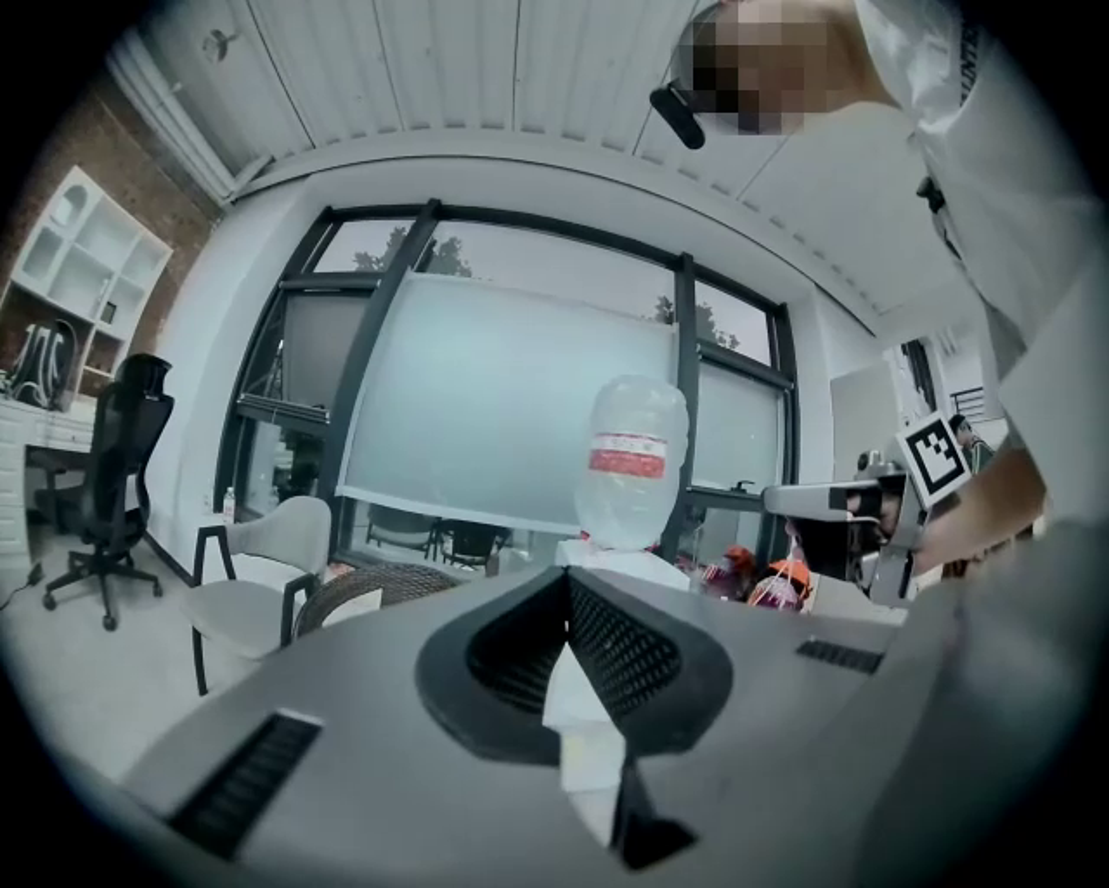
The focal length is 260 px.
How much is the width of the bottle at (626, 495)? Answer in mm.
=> 230 mm.
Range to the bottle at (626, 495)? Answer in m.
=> 0.601 m.
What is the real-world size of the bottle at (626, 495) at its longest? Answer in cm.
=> 43.1 cm.
